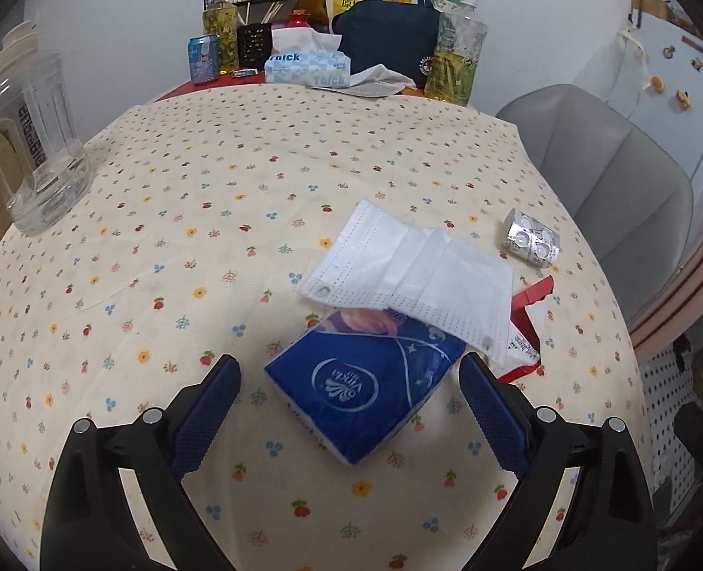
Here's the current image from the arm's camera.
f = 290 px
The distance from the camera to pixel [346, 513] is 9 cm.
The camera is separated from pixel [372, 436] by 10 cm.
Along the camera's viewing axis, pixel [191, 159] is 23 cm out.
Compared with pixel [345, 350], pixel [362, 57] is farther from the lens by 31 cm.
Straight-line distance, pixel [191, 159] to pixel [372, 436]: 27 cm.
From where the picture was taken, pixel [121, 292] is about 13 cm away.
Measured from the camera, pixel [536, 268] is 19 cm away.
